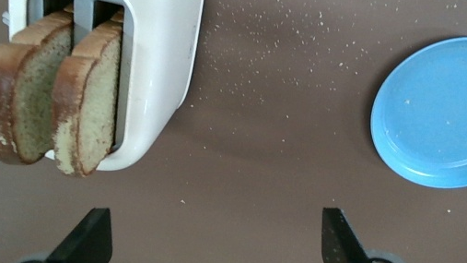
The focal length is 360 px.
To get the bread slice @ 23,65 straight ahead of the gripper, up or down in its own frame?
Move the gripper up.
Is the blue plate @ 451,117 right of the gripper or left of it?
I'd say right.
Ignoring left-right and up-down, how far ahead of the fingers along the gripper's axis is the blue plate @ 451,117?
27.8 centimetres along the approach axis.
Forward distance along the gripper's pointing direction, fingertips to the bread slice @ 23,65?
Around 7.8 centimetres forward.
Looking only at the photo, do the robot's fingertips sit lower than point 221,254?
No.
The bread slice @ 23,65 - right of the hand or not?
no
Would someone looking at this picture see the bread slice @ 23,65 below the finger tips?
No.
